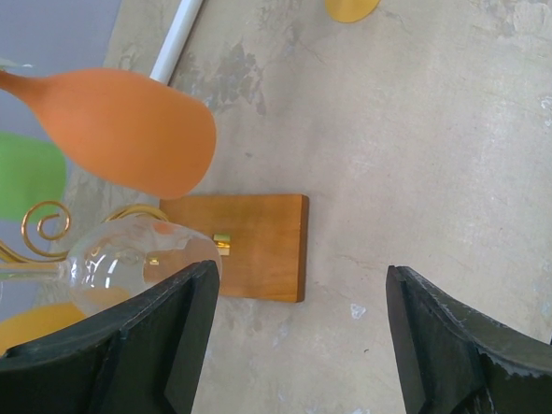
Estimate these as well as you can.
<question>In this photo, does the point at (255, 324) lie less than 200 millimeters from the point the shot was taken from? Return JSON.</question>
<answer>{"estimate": false}</answer>
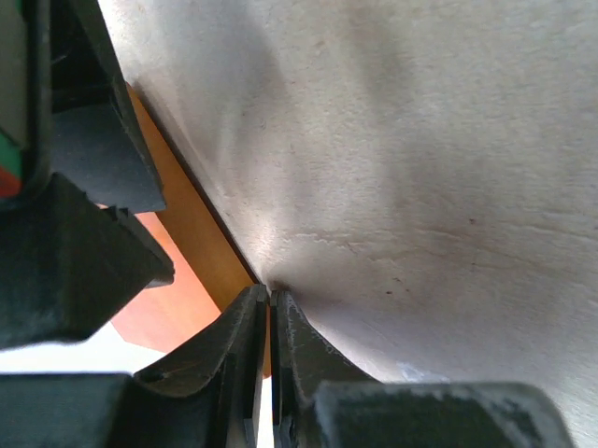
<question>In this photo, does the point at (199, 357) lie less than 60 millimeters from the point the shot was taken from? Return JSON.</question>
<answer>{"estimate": false}</answer>
